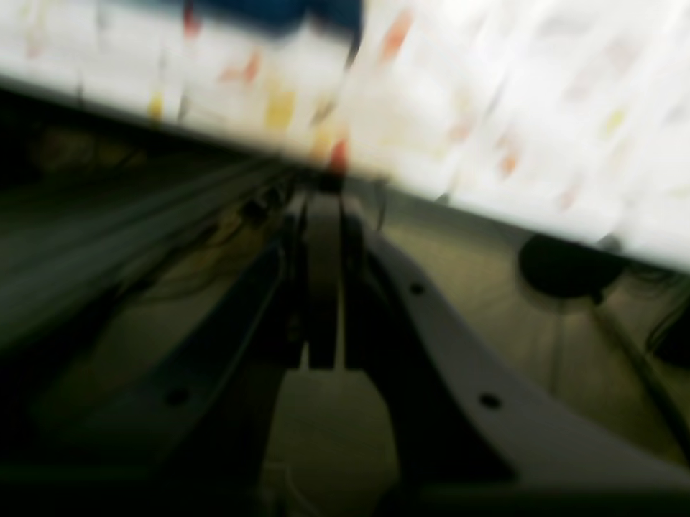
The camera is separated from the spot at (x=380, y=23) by one hundred sixty-two millimetres.
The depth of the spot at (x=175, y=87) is one hundred eighty-two millimetres.
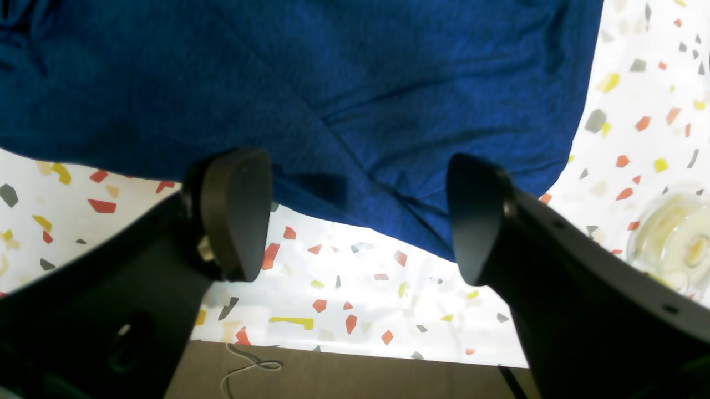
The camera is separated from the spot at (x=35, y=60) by one hundred forty-five millimetres.
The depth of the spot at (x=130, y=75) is one hundred fifty-two millimetres.
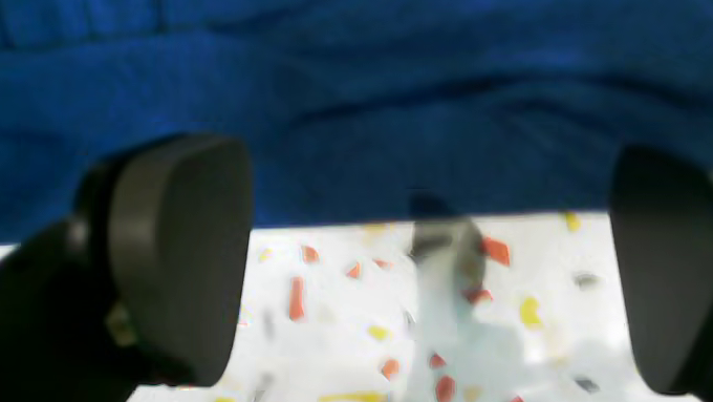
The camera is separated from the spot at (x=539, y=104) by one hundred seventy-eight millimetres.
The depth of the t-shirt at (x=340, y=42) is two hundred three millimetres.
